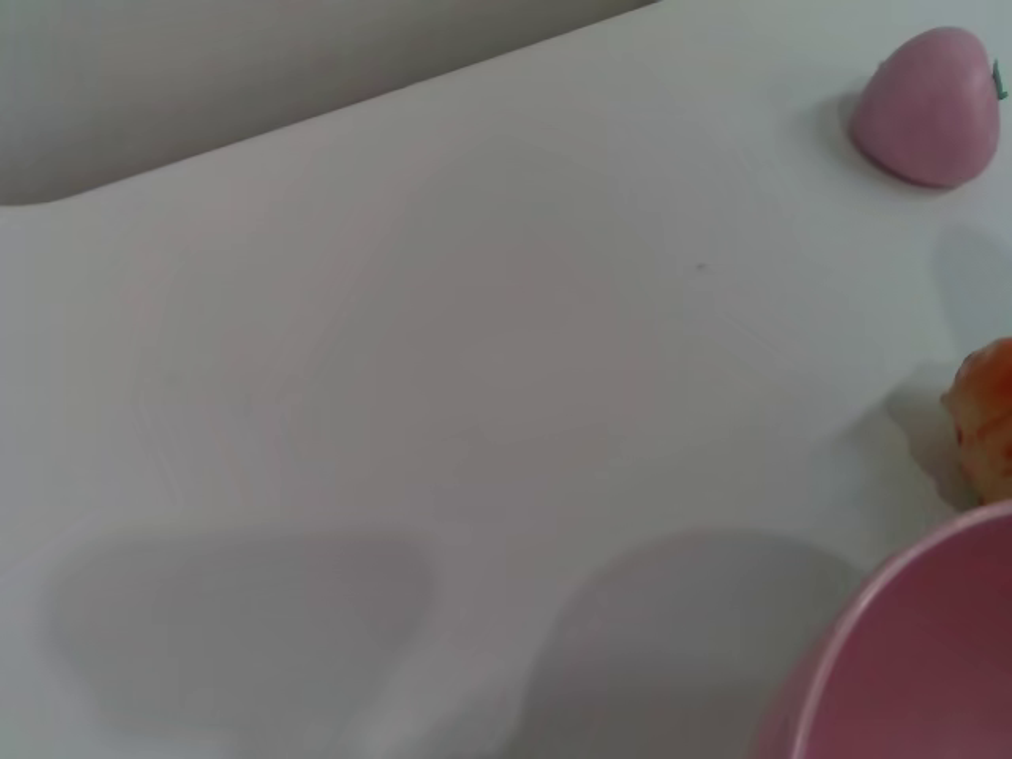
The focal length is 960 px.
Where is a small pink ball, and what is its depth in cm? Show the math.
Position in the image: (927, 127)
Edge pixels: (878, 69), (996, 148)
Size in the image = sqrt((996 - 878)^2 + (148 - 69)^2) = 142 px
Real size: about 6.0 cm
Distance = focal length * real size / size in the image = 960 * 6.0 / 142 = 40.6 cm
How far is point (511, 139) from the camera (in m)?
0.402
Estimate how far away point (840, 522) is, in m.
0.326
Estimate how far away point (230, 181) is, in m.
0.366
